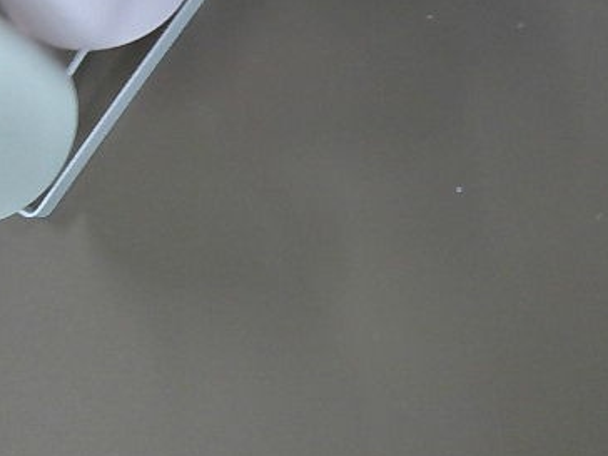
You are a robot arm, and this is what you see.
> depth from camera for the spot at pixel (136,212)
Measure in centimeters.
Roughly 35.7 cm from the viewpoint.
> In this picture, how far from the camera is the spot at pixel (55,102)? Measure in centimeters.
The camera is 26.0 cm from the spot at pixel (55,102).
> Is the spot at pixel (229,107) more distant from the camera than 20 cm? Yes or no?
Yes.
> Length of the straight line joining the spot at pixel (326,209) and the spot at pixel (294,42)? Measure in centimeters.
That's roughly 7.8 cm.
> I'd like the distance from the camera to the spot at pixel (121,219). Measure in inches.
Depth: 14.1 in.
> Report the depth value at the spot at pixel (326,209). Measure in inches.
Maybe 13.8 in.
